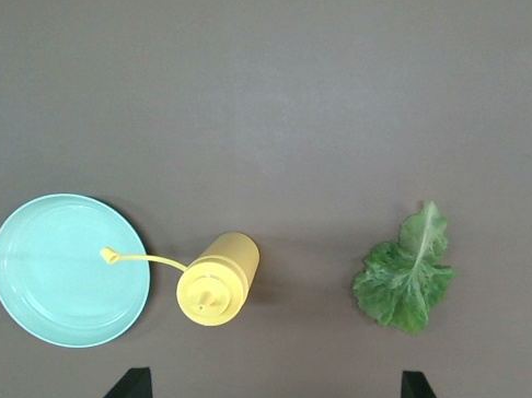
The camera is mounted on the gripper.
### If a laser pointer's dot moved from the yellow squeeze bottle at [215, 282] to the lettuce leaf on a screen displaying this picture, would it travel left or right? Format: JSON
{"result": "right"}

### After mirroring the image horizontally, which of the two has the larger x coordinate, the yellow squeeze bottle at [215, 282] or the lettuce leaf? Format: JSON
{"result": "the yellow squeeze bottle"}

